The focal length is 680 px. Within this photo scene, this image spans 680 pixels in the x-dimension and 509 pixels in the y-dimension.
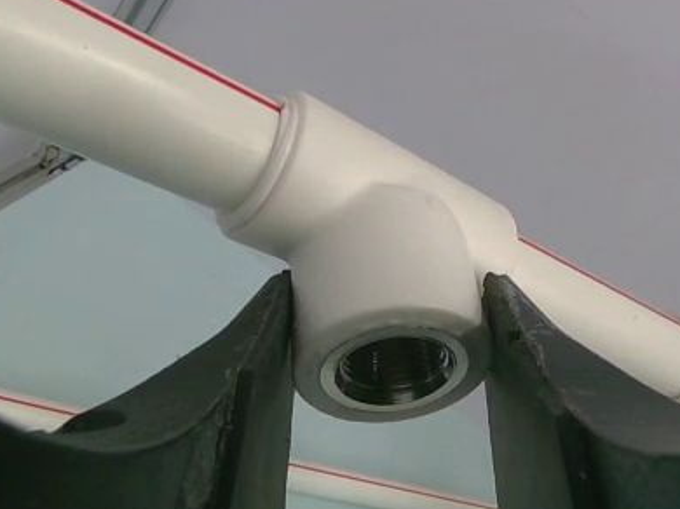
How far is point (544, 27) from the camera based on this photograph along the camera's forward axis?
0.583 metres

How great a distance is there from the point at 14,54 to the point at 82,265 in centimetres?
50.3

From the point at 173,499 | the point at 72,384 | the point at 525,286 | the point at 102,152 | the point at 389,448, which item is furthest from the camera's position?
the point at 389,448

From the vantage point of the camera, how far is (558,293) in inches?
7.22

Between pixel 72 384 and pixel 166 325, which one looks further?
pixel 166 325

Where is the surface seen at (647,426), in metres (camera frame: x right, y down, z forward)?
(0.033, 0.018, 0.071)

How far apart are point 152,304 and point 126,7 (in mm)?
285

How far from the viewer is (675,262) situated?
25.67 inches

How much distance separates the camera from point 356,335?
0.432ft

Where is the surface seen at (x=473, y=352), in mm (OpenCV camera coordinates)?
(27, 20, 138)

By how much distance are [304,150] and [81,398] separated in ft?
1.400

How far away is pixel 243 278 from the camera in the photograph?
719mm

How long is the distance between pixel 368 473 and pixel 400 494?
1.34 inches

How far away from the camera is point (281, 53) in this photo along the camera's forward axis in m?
0.652

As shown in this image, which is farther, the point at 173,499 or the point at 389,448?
the point at 389,448

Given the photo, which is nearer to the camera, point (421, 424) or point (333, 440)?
point (333, 440)

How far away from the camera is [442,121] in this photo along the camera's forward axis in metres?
0.645

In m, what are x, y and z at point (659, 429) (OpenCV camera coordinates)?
(0.033, 0.018, 0.069)

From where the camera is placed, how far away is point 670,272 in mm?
658

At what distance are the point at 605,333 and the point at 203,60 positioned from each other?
0.567 metres

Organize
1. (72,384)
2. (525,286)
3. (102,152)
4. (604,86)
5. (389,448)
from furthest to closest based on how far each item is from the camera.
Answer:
(389,448) > (604,86) > (72,384) > (525,286) > (102,152)

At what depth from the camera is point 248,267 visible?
0.734 m

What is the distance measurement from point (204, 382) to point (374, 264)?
5.2cm
